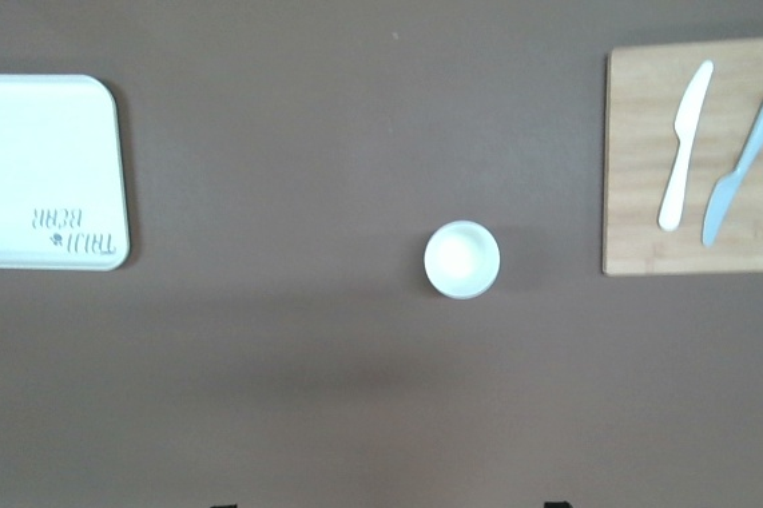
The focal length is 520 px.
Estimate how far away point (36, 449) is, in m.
0.695
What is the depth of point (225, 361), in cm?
65.1
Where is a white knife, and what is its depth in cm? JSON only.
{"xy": [694, 96], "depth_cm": 54.6}
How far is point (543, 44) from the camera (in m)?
0.555
